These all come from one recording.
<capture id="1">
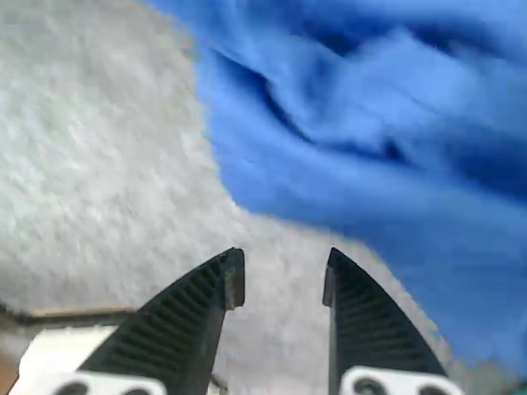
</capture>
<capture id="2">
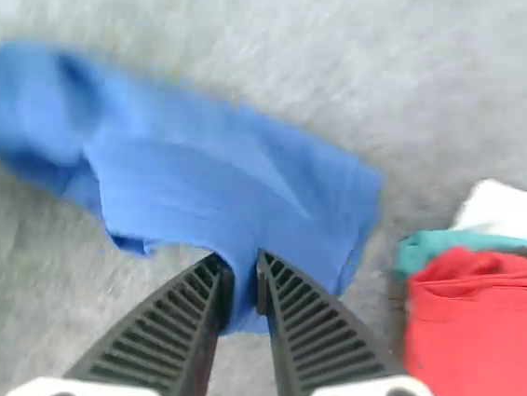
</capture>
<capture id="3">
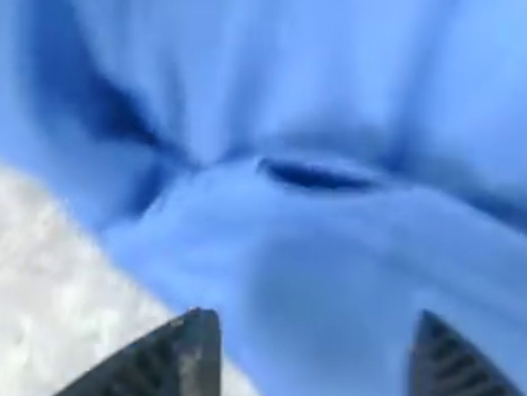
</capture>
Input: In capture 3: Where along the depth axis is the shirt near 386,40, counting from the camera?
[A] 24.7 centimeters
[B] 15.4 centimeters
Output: [B] 15.4 centimeters
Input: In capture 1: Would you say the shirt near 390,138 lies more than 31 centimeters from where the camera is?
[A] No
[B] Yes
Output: [A] No
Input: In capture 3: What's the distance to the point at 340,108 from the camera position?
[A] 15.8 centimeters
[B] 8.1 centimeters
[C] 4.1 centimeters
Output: [A] 15.8 centimeters
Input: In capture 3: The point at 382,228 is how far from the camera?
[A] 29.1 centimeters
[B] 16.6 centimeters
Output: [B] 16.6 centimeters
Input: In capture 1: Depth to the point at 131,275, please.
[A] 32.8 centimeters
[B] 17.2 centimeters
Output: [B] 17.2 centimeters
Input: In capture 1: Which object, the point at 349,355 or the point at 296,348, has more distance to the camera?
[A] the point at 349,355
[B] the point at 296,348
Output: [B] the point at 296,348
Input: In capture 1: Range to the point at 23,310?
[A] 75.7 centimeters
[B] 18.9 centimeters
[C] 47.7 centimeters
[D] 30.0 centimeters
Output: [B] 18.9 centimeters
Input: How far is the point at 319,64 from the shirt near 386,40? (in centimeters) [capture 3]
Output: 1.4 centimeters
